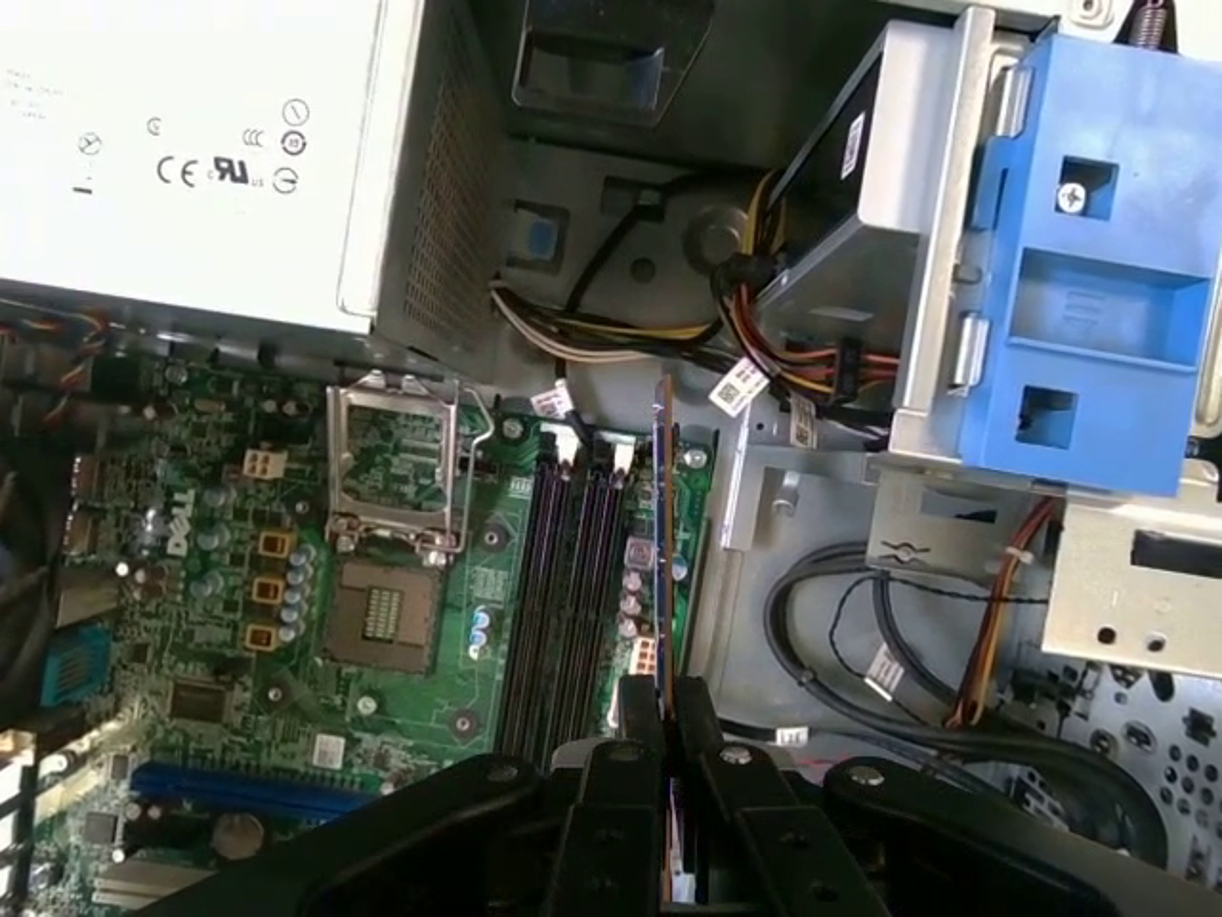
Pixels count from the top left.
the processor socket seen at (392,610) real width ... 4.0 cm
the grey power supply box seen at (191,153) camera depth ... 14.8 cm
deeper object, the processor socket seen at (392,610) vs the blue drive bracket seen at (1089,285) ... The processor socket
